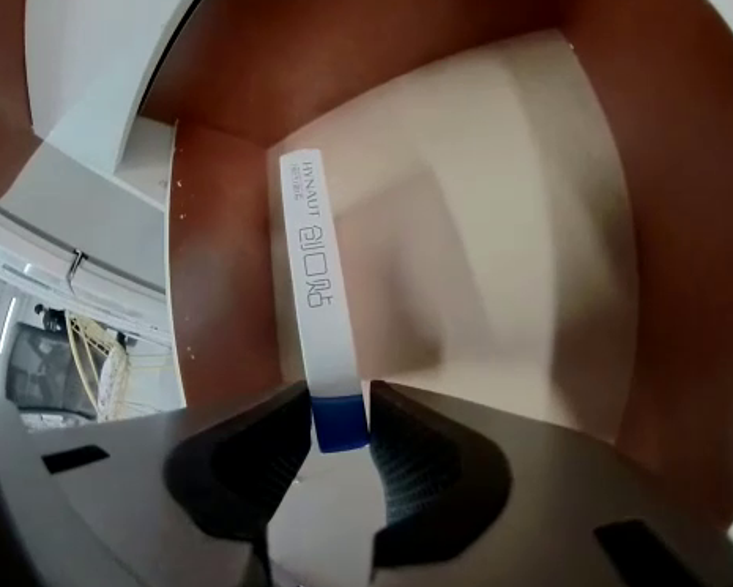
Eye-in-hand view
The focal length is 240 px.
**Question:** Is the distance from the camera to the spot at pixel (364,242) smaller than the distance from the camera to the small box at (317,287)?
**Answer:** no

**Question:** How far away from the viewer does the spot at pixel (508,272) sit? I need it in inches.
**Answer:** 4.9

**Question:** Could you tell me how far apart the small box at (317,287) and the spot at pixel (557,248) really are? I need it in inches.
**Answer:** 5.0

